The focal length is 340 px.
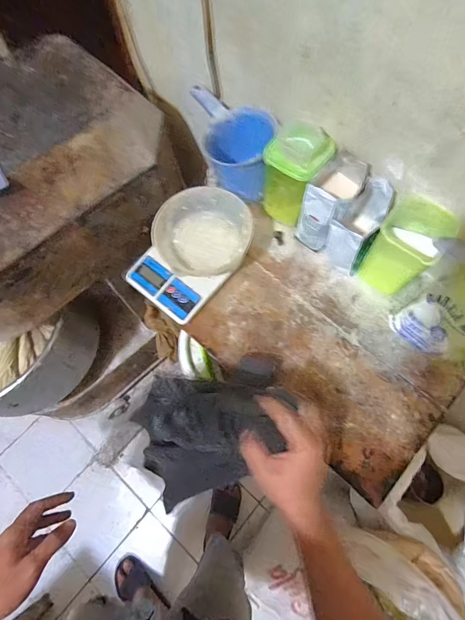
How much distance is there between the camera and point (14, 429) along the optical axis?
1.45 metres

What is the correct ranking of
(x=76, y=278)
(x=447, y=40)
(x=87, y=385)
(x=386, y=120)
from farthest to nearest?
(x=87, y=385) > (x=76, y=278) > (x=386, y=120) > (x=447, y=40)

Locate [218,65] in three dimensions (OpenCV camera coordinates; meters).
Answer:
(-0.026, -0.441, 0.617)

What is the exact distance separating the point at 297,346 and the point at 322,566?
1.042 feet

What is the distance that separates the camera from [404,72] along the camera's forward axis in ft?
1.39

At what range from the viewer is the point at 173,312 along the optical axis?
24.40 inches

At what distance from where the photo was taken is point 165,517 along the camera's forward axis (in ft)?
4.42

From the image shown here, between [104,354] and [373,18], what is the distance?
1.13 metres

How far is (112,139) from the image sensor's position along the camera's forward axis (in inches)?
24.40

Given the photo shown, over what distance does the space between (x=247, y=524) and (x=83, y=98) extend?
1.42m

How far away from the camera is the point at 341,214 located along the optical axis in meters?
0.55

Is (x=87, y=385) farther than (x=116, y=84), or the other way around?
(x=87, y=385)

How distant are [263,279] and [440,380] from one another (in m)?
0.35

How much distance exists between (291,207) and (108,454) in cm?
127.7

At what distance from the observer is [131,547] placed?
1306mm

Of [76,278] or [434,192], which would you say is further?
[76,278]

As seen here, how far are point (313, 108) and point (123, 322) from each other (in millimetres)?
963

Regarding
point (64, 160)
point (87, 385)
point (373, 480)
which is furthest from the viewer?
point (87, 385)

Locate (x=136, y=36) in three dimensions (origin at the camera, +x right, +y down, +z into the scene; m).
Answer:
(-0.196, -0.559, 0.700)

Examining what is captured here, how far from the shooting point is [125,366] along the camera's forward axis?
1.25m

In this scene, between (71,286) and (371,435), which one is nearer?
(371,435)

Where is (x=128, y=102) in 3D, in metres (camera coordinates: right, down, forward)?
(-0.190, -0.378, 0.622)

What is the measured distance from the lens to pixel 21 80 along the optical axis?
63.8 cm
